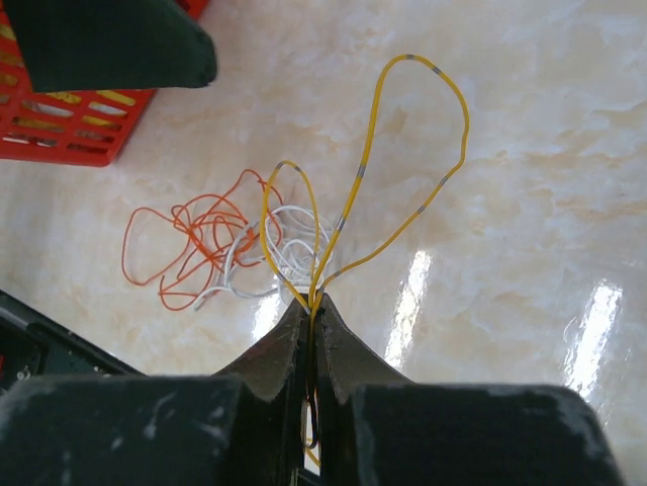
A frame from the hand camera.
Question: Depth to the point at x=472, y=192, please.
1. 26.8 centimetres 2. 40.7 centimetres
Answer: 1

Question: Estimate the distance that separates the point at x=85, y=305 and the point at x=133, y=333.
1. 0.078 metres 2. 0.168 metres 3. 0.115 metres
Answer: 1

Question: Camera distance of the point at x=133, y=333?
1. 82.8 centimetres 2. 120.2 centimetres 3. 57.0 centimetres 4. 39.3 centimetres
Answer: 4

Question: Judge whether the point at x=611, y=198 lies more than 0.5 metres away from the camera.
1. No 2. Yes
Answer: 1

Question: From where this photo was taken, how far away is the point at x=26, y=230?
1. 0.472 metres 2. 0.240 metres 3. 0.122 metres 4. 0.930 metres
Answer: 1

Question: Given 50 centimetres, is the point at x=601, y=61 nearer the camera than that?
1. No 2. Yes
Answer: 2

